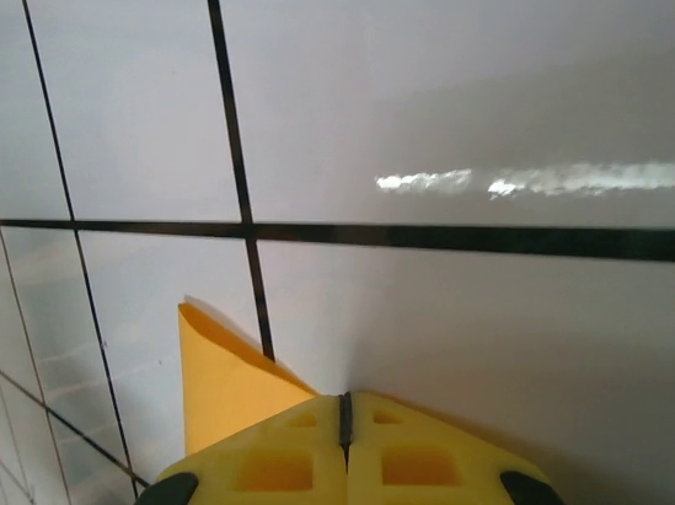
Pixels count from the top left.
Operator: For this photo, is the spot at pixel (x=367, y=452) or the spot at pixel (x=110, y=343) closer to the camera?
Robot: The spot at pixel (x=367, y=452).
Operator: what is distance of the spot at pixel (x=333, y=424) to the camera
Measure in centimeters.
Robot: 7.7 cm.
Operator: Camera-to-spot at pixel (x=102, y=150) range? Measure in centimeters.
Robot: 14.2 cm.
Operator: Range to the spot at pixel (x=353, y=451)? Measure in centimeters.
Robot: 6.9 cm.
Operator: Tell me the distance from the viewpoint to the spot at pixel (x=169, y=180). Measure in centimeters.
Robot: 12.2 cm.
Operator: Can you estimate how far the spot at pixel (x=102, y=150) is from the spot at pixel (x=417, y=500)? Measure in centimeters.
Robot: 13.0 cm.
